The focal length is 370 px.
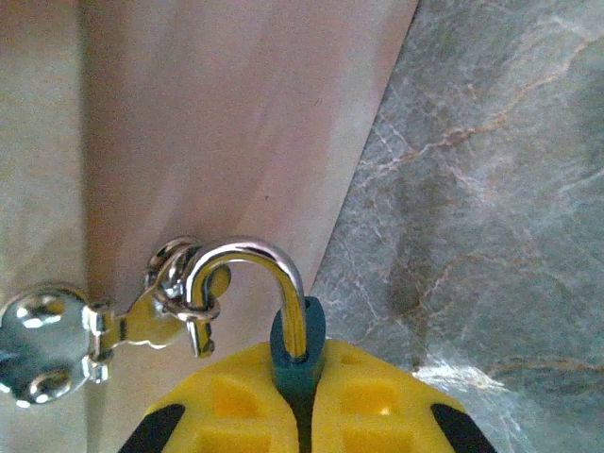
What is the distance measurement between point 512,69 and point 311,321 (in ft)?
0.217

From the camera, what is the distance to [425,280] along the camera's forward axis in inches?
3.74

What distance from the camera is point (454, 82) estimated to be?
8.1cm

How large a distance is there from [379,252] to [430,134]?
3.4 centimetres

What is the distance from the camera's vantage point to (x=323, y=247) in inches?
4.46

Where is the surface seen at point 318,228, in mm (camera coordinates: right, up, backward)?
(4, -2, -107)

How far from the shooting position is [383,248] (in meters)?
0.101

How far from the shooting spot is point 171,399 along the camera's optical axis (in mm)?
65

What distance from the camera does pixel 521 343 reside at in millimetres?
83

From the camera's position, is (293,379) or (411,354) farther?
(411,354)

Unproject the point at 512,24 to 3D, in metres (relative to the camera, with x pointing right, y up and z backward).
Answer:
(0.041, 0.039, -0.072)

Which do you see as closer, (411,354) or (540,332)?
(540,332)

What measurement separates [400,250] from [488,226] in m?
0.023

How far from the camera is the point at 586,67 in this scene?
0.066 metres

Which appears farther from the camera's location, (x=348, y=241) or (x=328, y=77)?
(x=348, y=241)

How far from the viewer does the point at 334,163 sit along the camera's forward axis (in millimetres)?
96

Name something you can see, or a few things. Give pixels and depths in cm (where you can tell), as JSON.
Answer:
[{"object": "pink box", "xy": [236, 113]}, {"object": "bare desk", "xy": [491, 189], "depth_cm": 8.0}, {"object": "padlock", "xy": [295, 340], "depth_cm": 7.0}, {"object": "metal clasp", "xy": [142, 321], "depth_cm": 7.4}]

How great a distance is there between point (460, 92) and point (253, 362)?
0.241 feet
